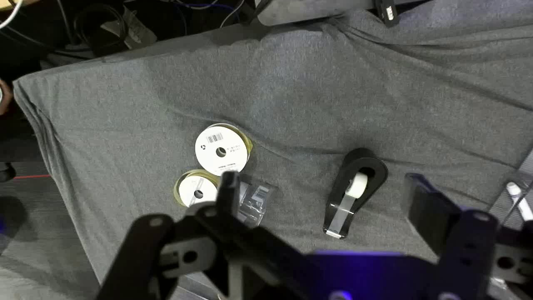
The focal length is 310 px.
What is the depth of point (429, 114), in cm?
49.4
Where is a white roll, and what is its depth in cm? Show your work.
Location: (354, 192)
Edges: (352, 196), (363, 173)
Apparent span = sqrt((363 - 352)**2 + (196 - 173)**2) = 25 px
Physical span ~ 4.4 cm
Depth = focal length * physical span / apparent span = 310 * 4.4 / 25 = 54.6 cm
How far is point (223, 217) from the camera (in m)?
0.11
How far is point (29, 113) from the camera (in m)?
0.62
